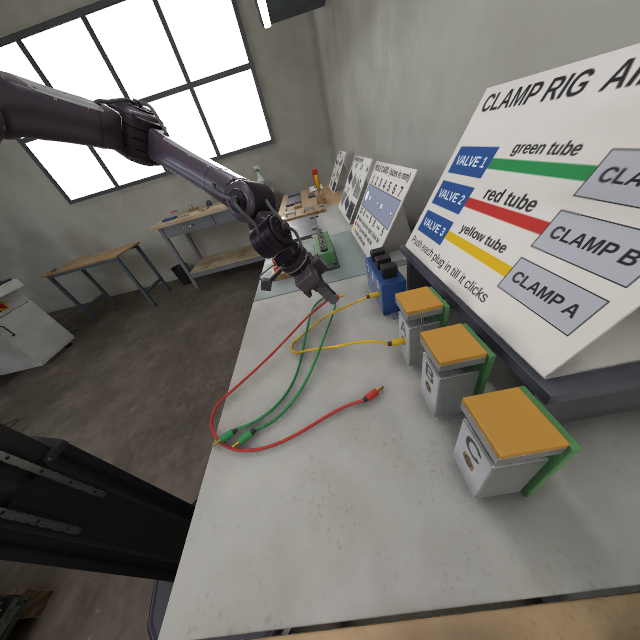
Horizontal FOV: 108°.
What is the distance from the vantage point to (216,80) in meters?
2.479

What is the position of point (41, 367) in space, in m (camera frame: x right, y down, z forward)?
(-3.118, 0.532, 2.581)

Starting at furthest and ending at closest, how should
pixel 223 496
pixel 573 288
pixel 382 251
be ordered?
1. pixel 382 251
2. pixel 223 496
3. pixel 573 288

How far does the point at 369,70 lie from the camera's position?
1.114 metres

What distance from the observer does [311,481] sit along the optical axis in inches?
13.79

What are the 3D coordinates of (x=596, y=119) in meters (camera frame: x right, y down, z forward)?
(0.306, -0.222, 0.255)

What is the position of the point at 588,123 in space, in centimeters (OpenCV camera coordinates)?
(30.5, -22.3, 26.2)

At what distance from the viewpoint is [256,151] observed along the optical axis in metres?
2.880

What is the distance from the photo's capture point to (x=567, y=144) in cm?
27.8

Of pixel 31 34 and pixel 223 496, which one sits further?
pixel 31 34

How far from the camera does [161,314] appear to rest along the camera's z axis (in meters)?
2.924

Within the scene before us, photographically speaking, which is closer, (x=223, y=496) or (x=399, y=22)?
(x=223, y=496)

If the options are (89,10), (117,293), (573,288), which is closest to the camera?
(573,288)

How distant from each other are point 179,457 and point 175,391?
1.918ft

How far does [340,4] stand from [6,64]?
3.478 m

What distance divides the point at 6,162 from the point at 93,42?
1.819 metres

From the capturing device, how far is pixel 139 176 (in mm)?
2936

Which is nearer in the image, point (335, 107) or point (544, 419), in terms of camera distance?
point (544, 419)

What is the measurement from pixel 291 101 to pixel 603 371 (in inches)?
139.47

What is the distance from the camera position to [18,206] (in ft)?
9.980

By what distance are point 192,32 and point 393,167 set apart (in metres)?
3.119

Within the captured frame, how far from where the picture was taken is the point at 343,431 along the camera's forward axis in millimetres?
397

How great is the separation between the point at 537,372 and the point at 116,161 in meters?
4.259
